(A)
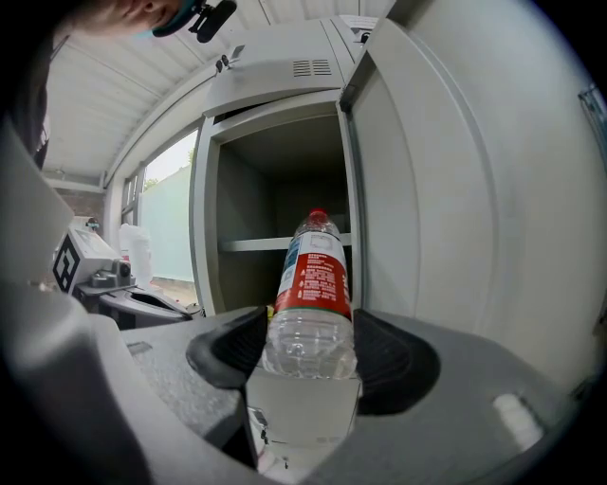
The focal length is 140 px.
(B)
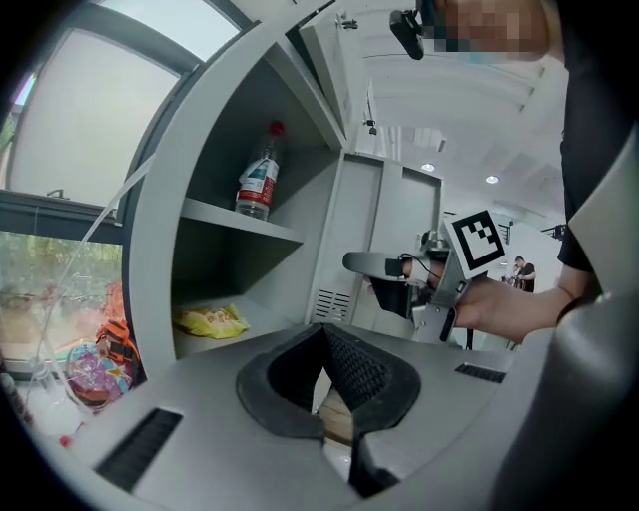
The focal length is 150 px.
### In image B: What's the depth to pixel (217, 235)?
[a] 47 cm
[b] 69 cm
[a] 47 cm

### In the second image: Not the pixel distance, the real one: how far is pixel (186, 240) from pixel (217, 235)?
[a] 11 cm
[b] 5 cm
[a] 11 cm

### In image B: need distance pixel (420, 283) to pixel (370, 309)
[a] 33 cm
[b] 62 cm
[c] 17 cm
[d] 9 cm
[c] 17 cm

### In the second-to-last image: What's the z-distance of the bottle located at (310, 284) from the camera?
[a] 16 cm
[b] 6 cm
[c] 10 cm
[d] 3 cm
[c] 10 cm

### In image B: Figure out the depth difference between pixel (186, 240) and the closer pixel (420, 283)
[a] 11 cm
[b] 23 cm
[b] 23 cm

